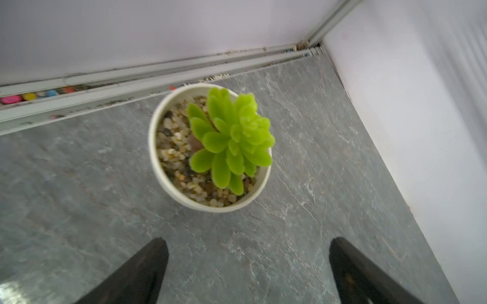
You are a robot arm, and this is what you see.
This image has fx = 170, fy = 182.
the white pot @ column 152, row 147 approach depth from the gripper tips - 28 millimeters
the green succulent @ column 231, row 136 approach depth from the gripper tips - 28 millimeters
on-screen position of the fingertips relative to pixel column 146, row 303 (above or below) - Above
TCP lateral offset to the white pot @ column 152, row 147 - Left: 55 millimeters
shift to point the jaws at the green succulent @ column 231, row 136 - Left: 8 millimeters, up: 50 millimeters
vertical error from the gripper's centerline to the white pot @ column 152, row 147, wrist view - Up: 44 millimeters
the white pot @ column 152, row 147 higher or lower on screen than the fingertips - Higher
